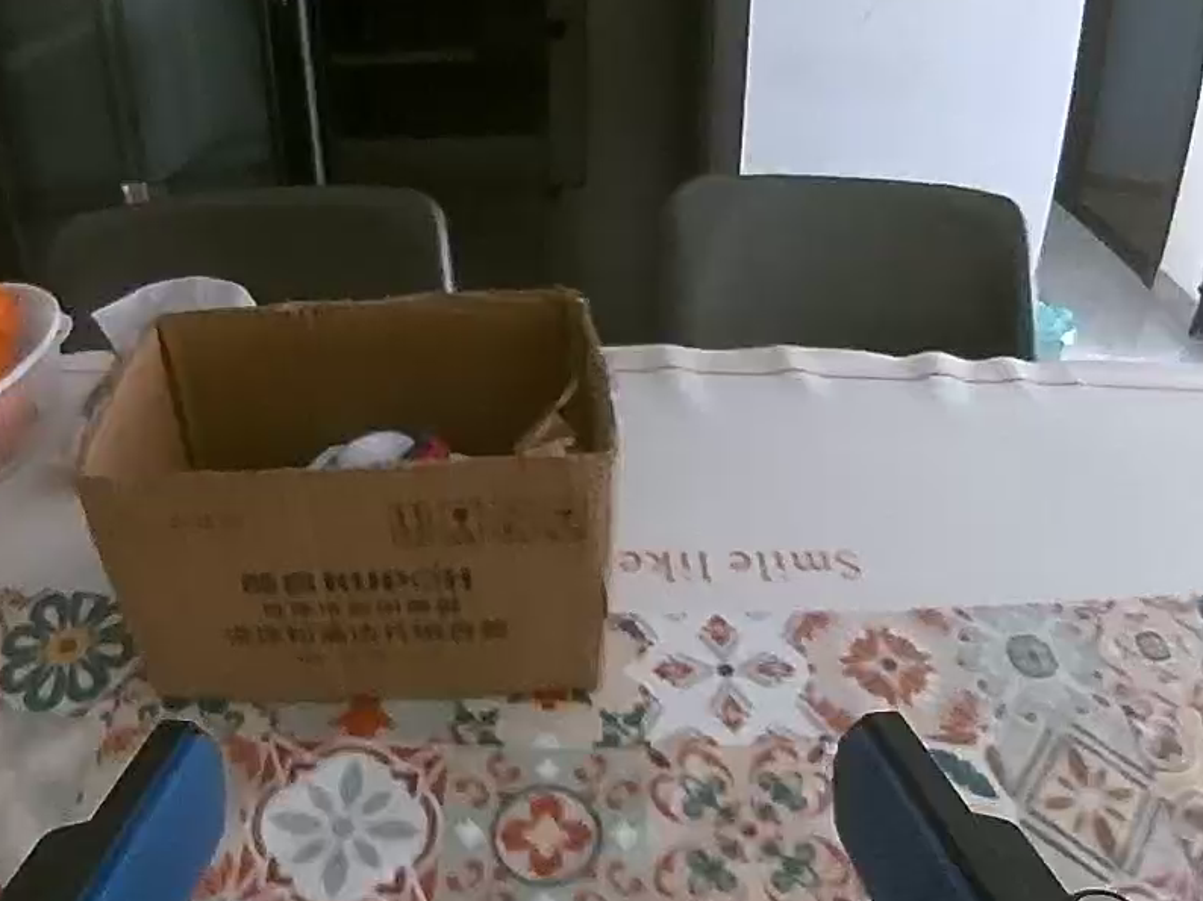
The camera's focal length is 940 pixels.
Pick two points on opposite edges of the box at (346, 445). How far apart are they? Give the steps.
Real span ≈ 20.4 cm
Edge pixels: (341, 303), (355, 694)
Apparent span = √((355 - 341)² + (694 - 303)²) = 391 px
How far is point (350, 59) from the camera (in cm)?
169.7
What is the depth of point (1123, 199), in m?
2.958
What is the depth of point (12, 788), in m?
0.409
